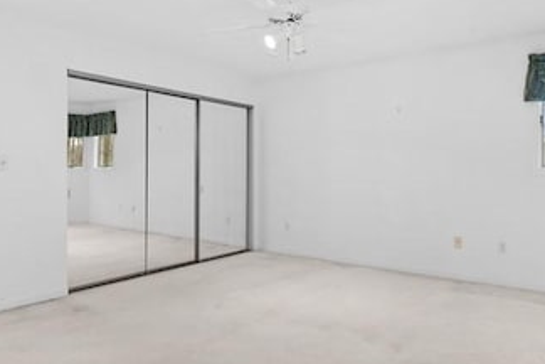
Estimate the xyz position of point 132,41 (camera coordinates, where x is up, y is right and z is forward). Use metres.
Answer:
(1.40, -1.41, 4.47)

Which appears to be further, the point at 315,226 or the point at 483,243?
the point at 315,226

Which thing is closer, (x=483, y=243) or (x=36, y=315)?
(x=36, y=315)

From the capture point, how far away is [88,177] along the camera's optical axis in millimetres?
5092

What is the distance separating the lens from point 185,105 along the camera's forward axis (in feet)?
17.9

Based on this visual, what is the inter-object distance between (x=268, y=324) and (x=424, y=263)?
7.71ft

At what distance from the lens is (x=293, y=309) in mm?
3776

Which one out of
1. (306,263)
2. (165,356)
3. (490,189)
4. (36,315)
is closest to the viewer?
(165,356)

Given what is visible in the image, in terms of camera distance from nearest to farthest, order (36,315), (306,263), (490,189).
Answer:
1. (36,315)
2. (490,189)
3. (306,263)

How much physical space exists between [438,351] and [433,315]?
727 mm

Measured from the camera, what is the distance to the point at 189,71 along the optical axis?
522 centimetres

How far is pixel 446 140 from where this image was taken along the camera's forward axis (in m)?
4.90

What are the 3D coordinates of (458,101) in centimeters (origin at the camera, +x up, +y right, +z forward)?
(83, 190, 481)

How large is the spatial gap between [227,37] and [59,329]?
289 cm

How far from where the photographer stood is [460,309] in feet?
12.6

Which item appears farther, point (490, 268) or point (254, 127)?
point (254, 127)

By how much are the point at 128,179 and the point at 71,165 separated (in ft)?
2.32

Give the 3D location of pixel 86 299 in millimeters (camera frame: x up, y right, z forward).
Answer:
(-1013, -1626, 3931)

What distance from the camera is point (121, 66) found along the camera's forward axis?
4.44m

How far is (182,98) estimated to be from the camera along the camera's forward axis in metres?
5.34

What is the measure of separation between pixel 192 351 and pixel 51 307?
1551 mm

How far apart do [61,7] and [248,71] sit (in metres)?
2.71

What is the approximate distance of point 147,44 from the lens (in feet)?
15.1
